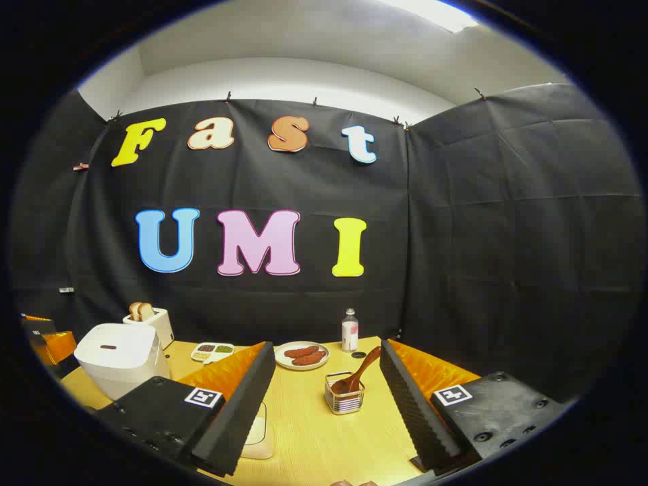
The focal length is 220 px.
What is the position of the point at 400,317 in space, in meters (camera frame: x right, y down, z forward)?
(0.434, 0.478, 1.103)

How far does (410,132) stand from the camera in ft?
3.864

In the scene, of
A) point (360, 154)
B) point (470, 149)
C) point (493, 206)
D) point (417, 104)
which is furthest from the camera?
point (417, 104)

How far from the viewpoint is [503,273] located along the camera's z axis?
24.83 inches

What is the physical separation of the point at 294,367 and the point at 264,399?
185 mm

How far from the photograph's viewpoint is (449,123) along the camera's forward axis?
2.931ft

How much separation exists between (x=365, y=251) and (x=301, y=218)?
0.364 metres

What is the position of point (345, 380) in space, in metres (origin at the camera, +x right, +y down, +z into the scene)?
(0.047, 0.352, 0.395)

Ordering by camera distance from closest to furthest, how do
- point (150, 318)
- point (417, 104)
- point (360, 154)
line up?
point (150, 318) → point (360, 154) → point (417, 104)

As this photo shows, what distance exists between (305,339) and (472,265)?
85.2 cm

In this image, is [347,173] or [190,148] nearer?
[190,148]

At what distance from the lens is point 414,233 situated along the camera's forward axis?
110.8cm

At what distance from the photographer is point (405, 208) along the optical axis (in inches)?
46.21

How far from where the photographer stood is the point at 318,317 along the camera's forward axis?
94.4 centimetres

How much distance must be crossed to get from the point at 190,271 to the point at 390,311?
1017 millimetres

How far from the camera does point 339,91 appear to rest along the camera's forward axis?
3.891 ft

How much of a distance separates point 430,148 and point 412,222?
1.719 ft

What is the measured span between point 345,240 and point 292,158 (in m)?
0.531

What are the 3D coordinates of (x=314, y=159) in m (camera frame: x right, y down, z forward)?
(-0.048, -0.483, 1.029)

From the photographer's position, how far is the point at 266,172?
0.926m

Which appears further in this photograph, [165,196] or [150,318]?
[165,196]

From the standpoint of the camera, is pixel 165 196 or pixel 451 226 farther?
pixel 451 226

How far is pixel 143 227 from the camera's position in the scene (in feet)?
2.293
